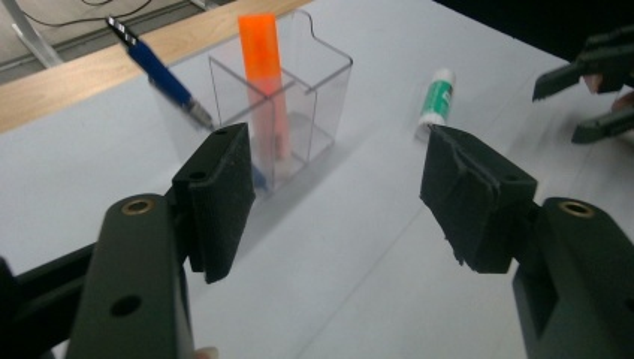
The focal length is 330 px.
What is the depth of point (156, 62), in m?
0.17
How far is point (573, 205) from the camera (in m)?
0.07
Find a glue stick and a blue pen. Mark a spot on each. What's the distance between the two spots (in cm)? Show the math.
Glue stick: at (437, 105), depth ≈ 31.3 cm
Blue pen: at (163, 80), depth ≈ 17.9 cm
Gap in the image plane ≈ 20.2 cm
Depth gap = 31.3 - 17.9 = 13.4 cm
Total distance = √(gap in the image plane² + depth gap²) = √(20.2² + 13.4²) = 24.2 cm
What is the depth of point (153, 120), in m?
0.30
